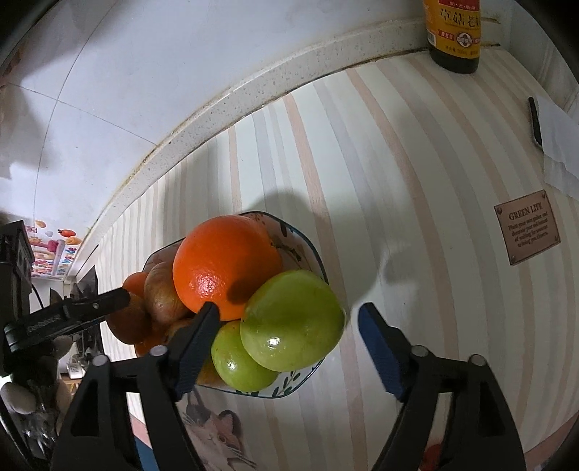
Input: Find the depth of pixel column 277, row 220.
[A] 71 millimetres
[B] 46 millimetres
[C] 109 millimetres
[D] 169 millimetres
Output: [D] 169 millimetres
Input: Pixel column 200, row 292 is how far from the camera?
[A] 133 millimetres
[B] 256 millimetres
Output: [A] 133 millimetres
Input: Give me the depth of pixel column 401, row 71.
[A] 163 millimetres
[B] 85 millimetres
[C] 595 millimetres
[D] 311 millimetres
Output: [A] 163 millimetres
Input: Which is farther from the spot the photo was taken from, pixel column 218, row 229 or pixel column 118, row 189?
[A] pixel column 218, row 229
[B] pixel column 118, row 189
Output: [B] pixel column 118, row 189
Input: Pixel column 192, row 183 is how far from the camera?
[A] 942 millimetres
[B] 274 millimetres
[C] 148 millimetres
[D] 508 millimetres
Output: [B] 274 millimetres
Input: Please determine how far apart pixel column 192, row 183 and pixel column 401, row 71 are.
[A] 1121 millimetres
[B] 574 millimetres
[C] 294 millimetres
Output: [C] 294 millimetres
